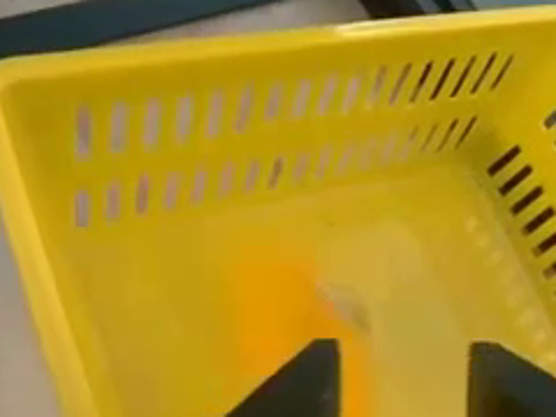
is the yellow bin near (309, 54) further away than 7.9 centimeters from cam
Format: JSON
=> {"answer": true}
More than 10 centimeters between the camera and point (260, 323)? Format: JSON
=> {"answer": true}
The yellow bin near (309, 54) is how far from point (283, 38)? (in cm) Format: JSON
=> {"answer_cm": 0.7}
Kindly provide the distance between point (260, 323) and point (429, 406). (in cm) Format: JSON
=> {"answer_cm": 4.9}
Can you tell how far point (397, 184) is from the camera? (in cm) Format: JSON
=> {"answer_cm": 22.0}
